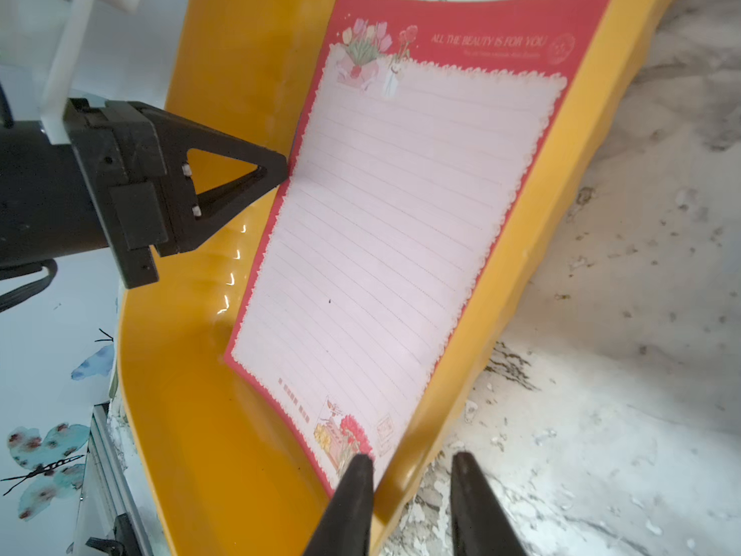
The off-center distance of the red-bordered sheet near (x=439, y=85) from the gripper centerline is 14 millimeters right.
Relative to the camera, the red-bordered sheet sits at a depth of 151 millimeters.
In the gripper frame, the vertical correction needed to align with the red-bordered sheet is 94 millimeters up.
